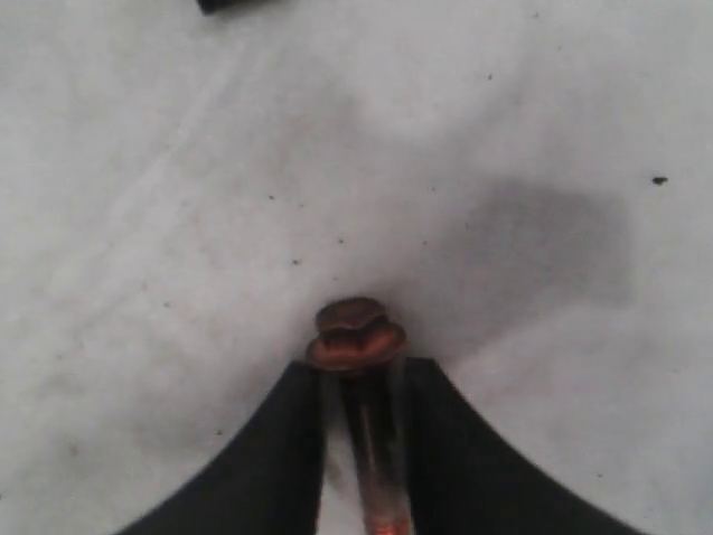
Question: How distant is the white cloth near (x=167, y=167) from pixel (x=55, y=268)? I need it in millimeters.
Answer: 30 millimeters.

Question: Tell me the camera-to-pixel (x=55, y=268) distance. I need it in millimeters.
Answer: 111 millimeters.

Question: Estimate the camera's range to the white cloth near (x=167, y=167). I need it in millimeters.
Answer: 111 millimeters.

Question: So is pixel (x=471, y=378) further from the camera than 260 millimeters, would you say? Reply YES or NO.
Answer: NO.

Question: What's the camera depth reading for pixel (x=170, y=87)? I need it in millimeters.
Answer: 108 millimeters.

